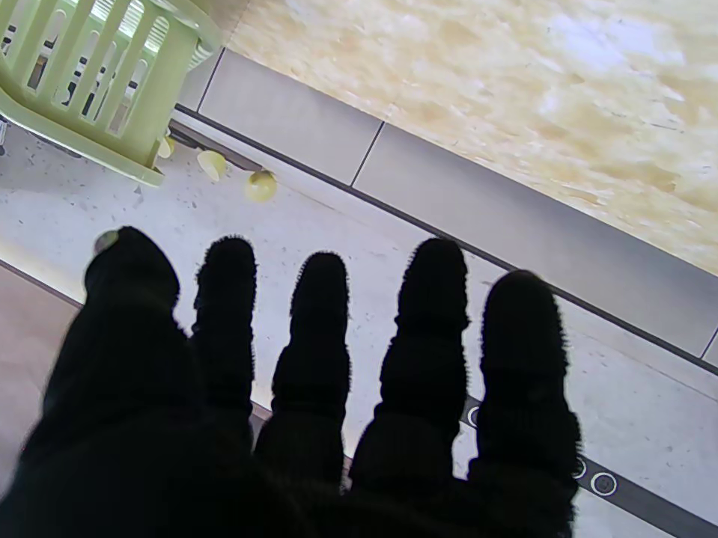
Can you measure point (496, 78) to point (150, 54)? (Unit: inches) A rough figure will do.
~11 inches
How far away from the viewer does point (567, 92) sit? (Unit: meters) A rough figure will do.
~0.30 meters
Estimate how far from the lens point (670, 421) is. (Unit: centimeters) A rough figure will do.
~55 centimeters
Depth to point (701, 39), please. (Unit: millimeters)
~207 millimeters
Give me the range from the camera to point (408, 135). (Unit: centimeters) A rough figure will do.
~54 centimeters
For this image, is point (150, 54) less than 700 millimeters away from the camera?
yes
